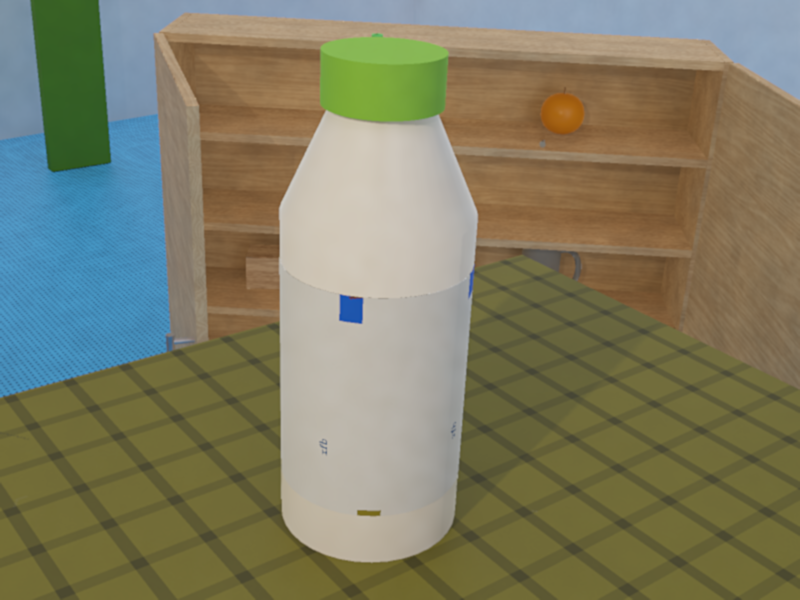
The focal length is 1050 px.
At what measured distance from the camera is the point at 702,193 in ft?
5.229

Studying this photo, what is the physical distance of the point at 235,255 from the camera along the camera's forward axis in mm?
1852

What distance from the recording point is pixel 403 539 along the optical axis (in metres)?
0.279

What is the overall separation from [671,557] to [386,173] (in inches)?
5.27

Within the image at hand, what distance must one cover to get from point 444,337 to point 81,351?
6.738 feet

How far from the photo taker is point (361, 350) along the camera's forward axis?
25.2 cm

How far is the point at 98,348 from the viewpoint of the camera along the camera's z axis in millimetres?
2210

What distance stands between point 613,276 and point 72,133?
199.6cm

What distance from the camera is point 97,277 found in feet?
8.312

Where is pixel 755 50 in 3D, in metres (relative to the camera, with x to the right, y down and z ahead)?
(1.153, -0.809, 3.407)

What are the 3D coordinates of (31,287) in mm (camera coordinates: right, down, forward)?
(-866, -29, 2467)

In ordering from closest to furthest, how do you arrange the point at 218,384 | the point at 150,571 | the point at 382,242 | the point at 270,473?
the point at 382,242, the point at 150,571, the point at 270,473, the point at 218,384

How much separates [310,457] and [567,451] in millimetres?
97

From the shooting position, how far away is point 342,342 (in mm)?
253

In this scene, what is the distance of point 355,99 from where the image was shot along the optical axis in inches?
9.35

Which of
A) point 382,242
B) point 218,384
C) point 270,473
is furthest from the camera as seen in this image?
point 218,384

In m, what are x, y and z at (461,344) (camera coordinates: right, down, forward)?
(0.016, 0.011, 0.267)

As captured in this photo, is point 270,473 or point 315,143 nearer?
point 315,143

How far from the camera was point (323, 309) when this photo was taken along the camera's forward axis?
251 mm

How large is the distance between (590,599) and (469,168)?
152.4 cm

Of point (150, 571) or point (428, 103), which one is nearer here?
point (428, 103)
